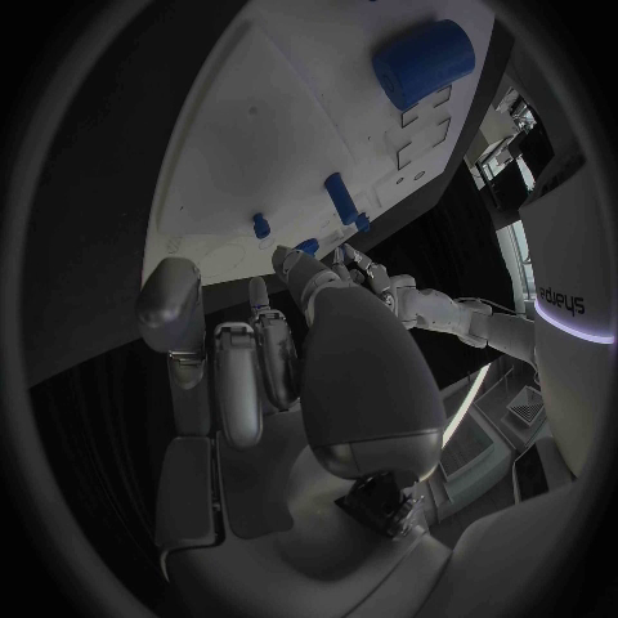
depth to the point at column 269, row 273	32.8 centimeters.
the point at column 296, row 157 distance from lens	10.0 centimeters.
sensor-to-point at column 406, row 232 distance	116.4 centimeters.
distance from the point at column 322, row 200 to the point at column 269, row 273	18.9 centimeters.
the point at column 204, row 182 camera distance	7.8 centimeters.
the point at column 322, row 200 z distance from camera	16.3 centimeters.
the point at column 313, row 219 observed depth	21.8 centimeters.
